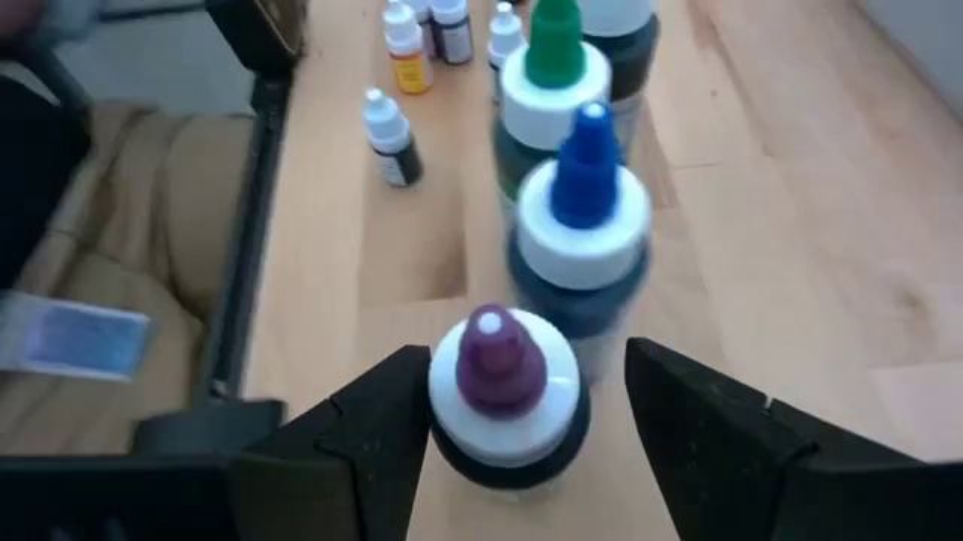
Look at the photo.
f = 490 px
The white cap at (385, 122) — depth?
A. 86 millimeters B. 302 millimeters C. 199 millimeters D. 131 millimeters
C. 199 millimeters
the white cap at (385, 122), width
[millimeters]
16 millimeters
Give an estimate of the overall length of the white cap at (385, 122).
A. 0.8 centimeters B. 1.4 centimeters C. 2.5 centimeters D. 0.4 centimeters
C. 2.5 centimeters
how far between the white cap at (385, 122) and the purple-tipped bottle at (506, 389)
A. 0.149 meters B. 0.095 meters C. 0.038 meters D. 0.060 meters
A. 0.149 meters
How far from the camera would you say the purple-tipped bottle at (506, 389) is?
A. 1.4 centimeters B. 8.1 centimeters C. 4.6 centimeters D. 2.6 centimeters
B. 8.1 centimeters
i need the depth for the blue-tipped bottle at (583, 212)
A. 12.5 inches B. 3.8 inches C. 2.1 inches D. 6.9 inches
B. 3.8 inches
